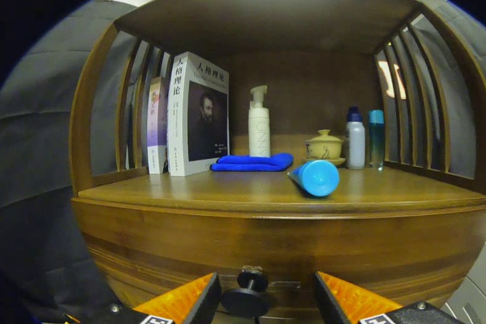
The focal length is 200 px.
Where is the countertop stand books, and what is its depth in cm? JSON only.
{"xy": [197, 115], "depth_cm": 32.9}
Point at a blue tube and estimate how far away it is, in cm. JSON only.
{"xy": [316, 178], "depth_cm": 16.4}
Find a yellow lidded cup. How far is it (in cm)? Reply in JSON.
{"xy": [324, 145], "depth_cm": 35.5}
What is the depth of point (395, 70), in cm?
29.2
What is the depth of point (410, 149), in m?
0.310
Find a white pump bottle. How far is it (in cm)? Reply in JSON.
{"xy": [259, 123], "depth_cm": 38.3}
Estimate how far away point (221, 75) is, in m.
0.381
